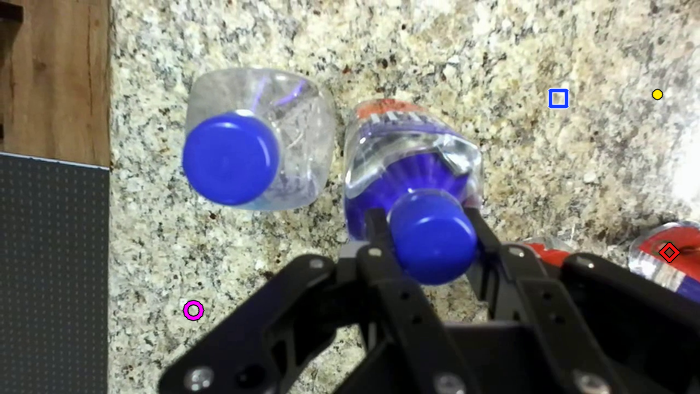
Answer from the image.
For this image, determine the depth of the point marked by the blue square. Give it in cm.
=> 31
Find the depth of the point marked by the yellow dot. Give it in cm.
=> 31
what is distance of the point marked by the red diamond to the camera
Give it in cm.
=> 30
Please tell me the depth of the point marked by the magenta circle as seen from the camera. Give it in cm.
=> 34
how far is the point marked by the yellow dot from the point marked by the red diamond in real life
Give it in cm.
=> 12
